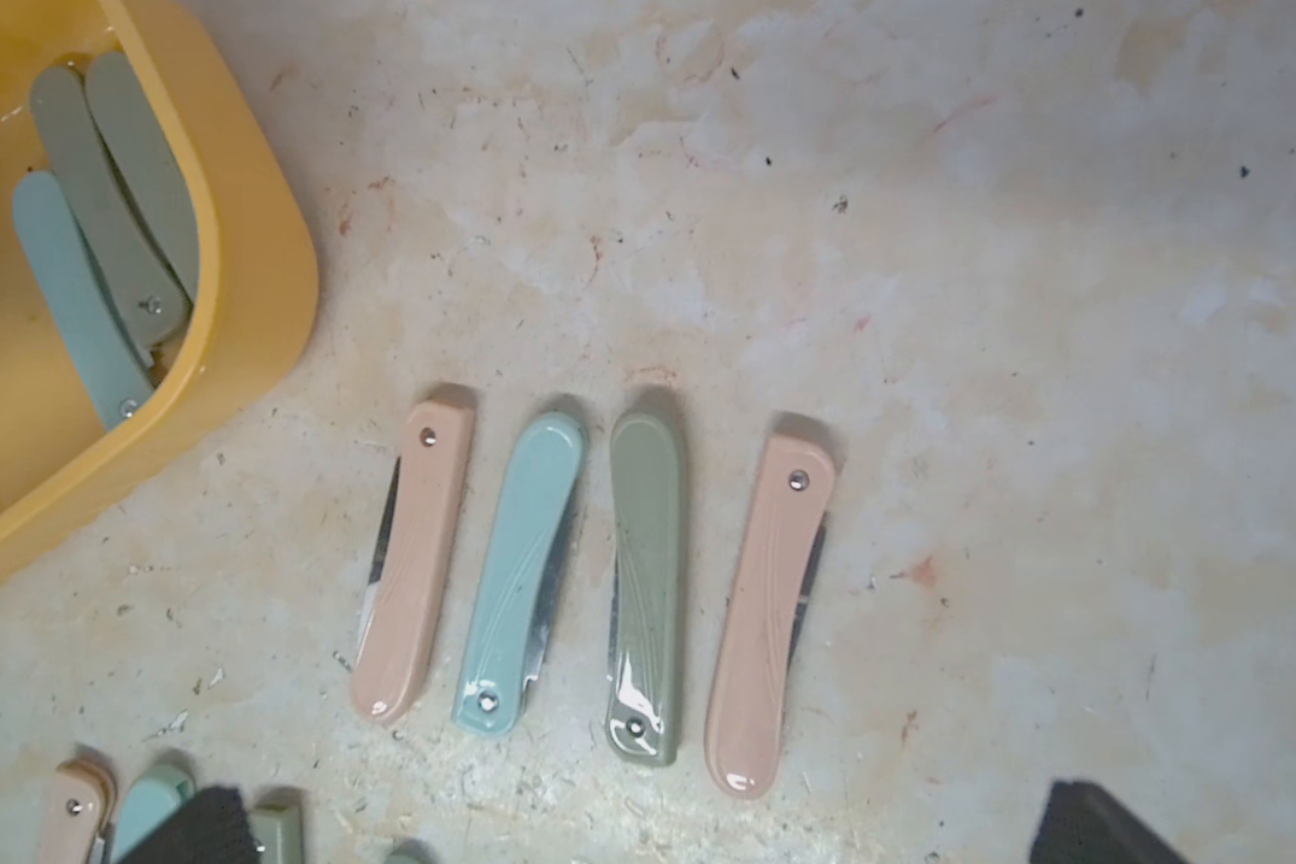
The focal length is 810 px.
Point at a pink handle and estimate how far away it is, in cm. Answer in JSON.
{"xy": [801, 474], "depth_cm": 17.0}
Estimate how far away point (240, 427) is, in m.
0.201
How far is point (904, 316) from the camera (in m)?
0.164
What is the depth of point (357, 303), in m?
0.193
